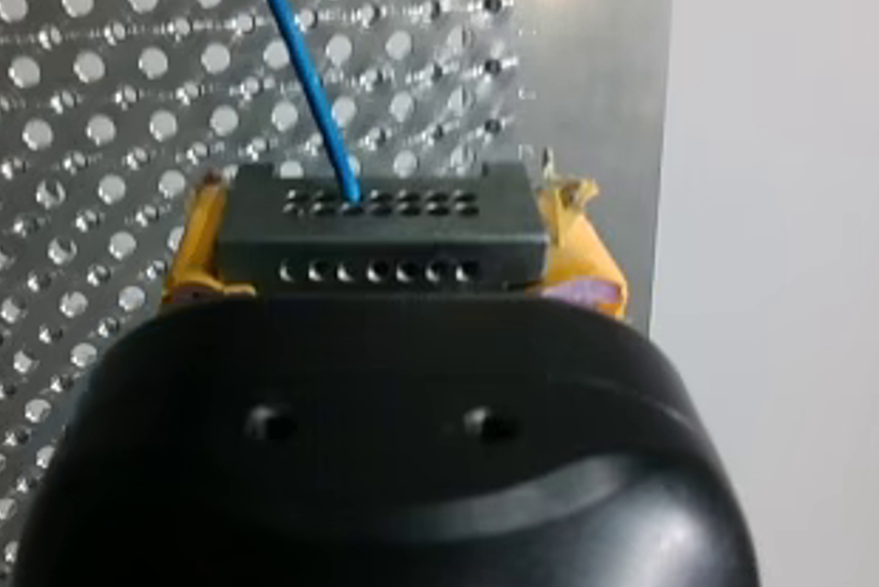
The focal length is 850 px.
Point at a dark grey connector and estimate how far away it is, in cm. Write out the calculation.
Pixel: (378, 231)
Endpoints: (219, 228), (542, 228)
Span in the image = 542 - 219 = 323 px
Real span ≈ 4.2 cm
Depth = focal length · real span / span in the image = 850 · 4.2 / 323 = 11.1 cm
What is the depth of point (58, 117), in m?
0.276
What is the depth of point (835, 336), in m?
0.349
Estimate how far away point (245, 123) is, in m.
0.284
